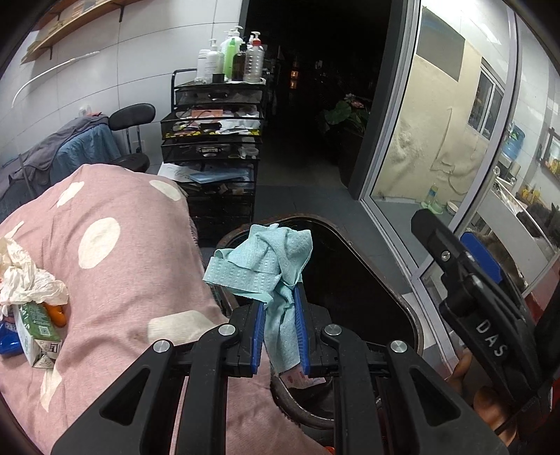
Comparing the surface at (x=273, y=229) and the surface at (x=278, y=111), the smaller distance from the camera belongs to the surface at (x=273, y=229).
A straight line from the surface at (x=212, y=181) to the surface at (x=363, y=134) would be 1.6m long.
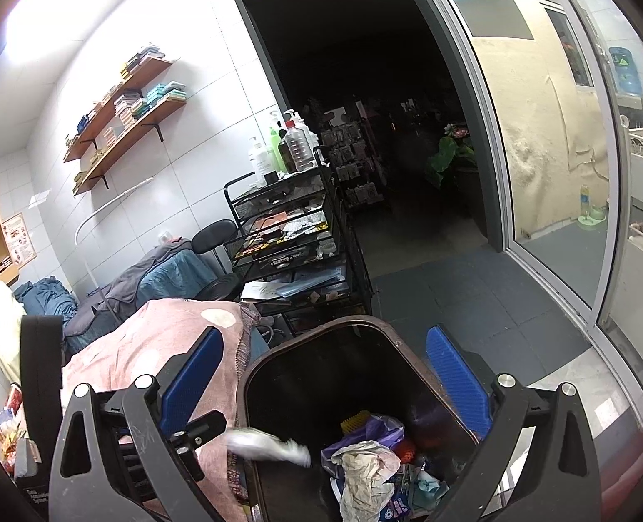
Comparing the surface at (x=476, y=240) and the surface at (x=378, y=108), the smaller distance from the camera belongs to the surface at (x=476, y=240).
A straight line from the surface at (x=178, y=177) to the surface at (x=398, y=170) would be 2.6m long.
